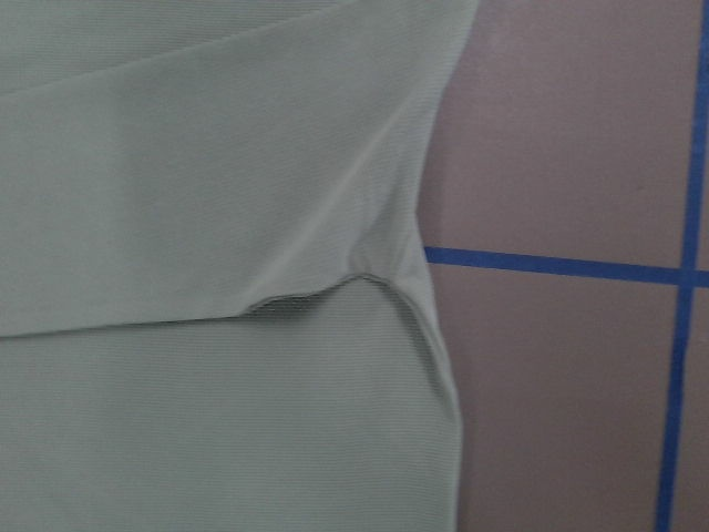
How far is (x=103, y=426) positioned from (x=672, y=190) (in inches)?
14.64

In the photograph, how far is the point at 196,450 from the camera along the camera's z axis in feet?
0.997

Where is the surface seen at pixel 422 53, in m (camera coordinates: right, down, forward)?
(0.041, -0.129, 0.313)

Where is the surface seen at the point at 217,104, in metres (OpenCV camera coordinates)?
(-0.084, -0.097, 0.311)

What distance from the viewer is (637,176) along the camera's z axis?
0.313 m

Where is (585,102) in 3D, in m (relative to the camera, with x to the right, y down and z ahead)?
(0.141, -0.100, 0.315)

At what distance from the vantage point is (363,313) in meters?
0.308

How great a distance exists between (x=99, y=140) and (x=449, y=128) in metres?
0.213

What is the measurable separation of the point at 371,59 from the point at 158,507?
297 millimetres

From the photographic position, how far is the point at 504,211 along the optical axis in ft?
1.026

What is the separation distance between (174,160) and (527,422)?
0.266m

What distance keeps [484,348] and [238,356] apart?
148mm

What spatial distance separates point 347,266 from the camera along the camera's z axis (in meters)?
0.305

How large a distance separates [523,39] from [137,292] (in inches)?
11.07

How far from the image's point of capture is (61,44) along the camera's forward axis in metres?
0.312

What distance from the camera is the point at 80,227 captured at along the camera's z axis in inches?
12.13

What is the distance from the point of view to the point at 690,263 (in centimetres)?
31.1

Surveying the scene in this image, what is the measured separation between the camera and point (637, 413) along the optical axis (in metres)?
0.309
